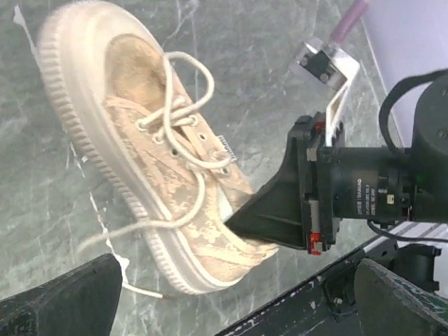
Q1. Give the lateral move that would center the gripper on the shoe.
A1. 3.3 in left, more or less.

Q2. how far in front of the tool tip is the shoe, along the approach
A2. 6.0 in along the approach axis.

